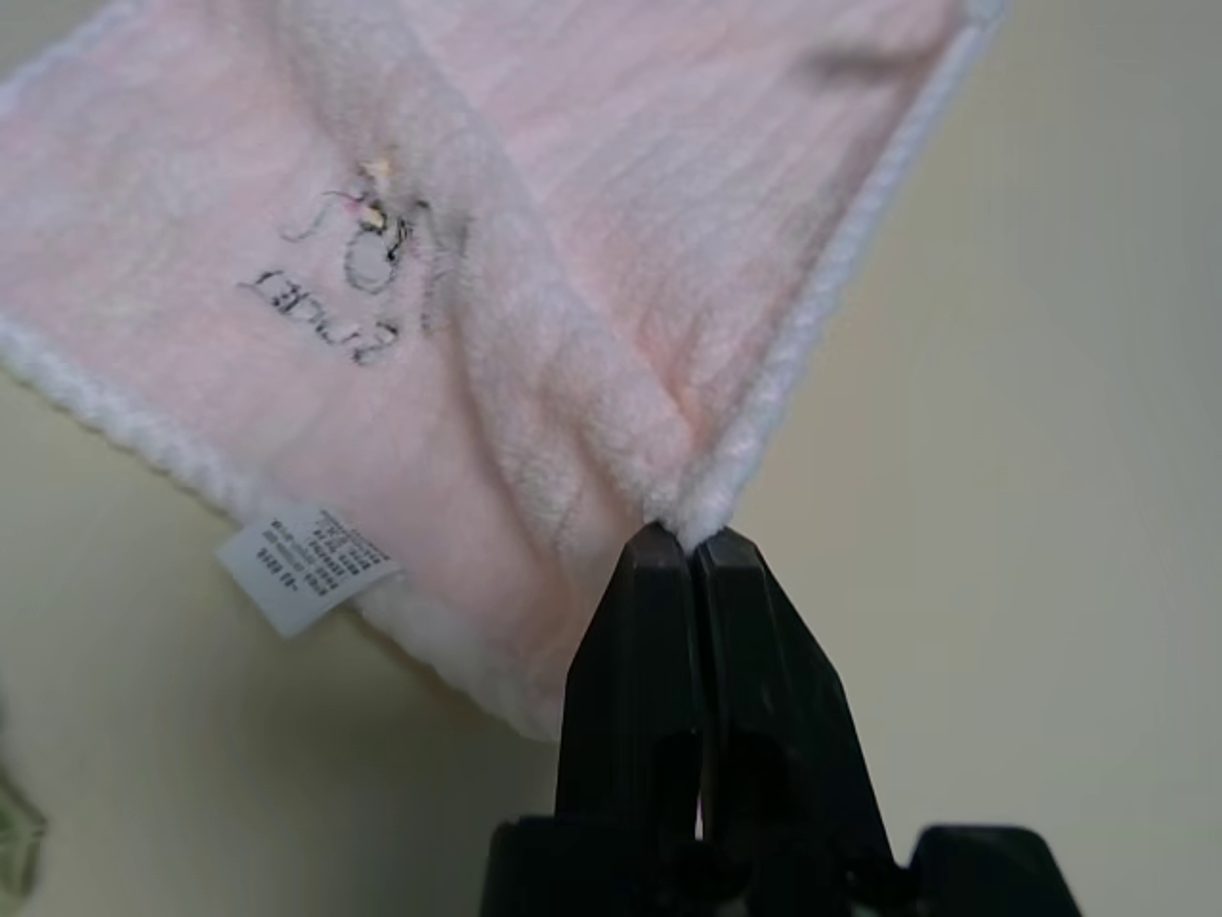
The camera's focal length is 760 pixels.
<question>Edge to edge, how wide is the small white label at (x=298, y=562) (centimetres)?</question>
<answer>2.4 centimetres</answer>
